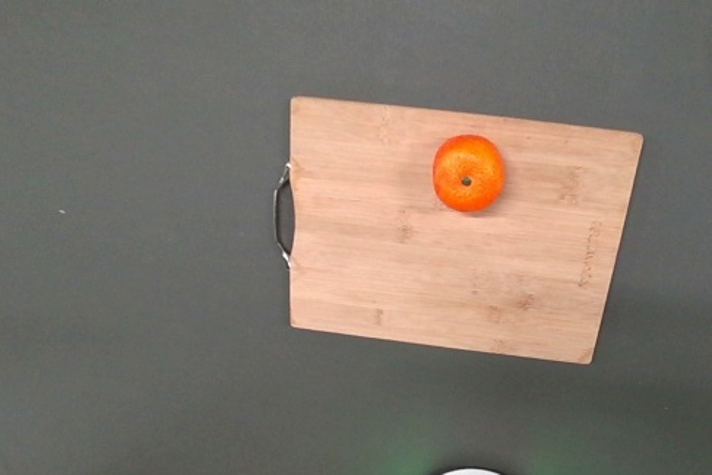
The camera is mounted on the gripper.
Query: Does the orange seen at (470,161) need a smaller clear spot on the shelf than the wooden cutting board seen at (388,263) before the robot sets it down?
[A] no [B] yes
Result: [B] yes
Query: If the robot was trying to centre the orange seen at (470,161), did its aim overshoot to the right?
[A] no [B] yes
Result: [A] no
